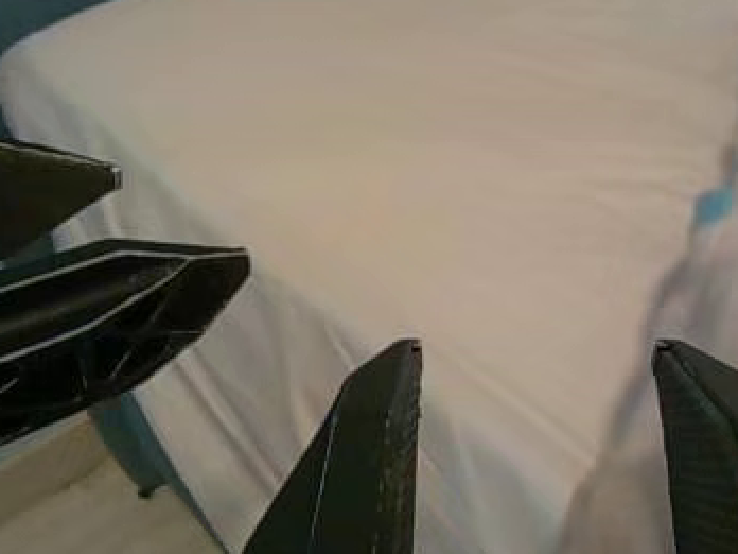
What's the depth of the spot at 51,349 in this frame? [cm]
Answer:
15.8cm.
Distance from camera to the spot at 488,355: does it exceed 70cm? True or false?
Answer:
False.
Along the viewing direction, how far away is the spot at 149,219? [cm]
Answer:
45.0cm.
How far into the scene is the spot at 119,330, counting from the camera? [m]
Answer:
0.167m.
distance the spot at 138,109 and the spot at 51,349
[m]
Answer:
0.363m.
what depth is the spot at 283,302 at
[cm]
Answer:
36.1cm.
